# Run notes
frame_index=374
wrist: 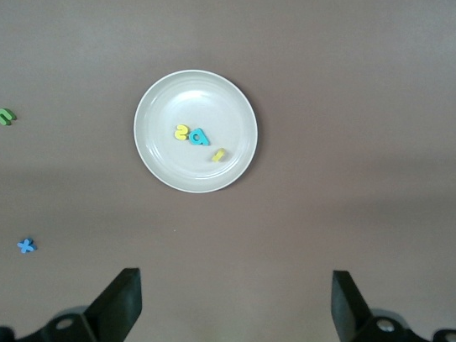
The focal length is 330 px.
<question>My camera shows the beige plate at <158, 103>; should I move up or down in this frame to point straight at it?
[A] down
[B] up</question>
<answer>[B] up</answer>
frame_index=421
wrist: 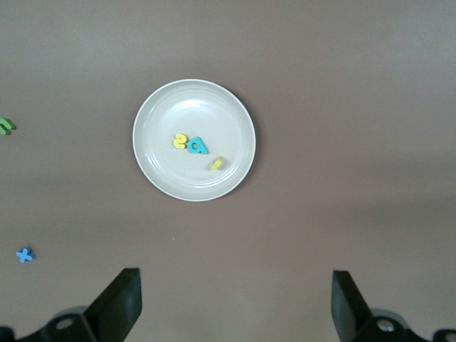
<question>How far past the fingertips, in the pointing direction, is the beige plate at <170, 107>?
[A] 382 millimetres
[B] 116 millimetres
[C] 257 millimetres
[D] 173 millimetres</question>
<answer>[A] 382 millimetres</answer>
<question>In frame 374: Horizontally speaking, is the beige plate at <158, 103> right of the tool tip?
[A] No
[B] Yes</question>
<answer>[A] No</answer>
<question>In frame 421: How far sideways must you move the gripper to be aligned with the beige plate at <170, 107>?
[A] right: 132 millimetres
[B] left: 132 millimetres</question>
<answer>[B] left: 132 millimetres</answer>
